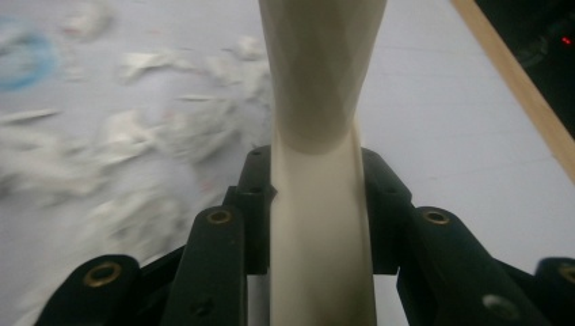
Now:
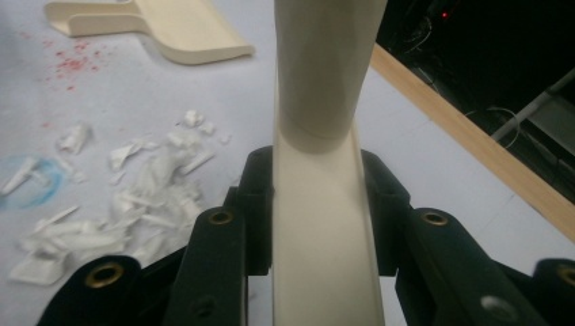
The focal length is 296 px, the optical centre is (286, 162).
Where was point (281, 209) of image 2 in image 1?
moved
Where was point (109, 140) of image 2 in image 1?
[131, 39]
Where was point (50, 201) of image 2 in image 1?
[21, 92]
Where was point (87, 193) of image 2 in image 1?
[75, 98]
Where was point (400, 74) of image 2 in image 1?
[522, 85]
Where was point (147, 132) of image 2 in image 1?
[184, 46]
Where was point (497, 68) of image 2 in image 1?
out of view
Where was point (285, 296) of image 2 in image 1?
moved
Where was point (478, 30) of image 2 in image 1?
out of view
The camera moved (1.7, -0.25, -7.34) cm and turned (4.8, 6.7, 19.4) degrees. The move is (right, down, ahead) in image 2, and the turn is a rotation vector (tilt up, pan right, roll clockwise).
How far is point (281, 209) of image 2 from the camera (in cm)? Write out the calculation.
In image 1: it moved, so can't triangulate
Estimated depth ≈ 8.4 cm
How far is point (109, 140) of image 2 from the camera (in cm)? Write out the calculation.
In image 1: (131, 39)
Lens distortion: small
Corrected for the turn = (131, 39) rotated by (-4.8, -6.7, -19.4) degrees = (58, 125)
Shift in x = 58 - 109 = -51 px
Pixels from centre = 58 - 286 = -228 px
Depth = (focal length * move right - pixels from centre * move ahead) / shift = (296 * 1.7 - (-228) * (-7.34)) / (-51) = (503.2 - 1673.52) / (-51) = -1170.32 / (-51) = 22.9 cm
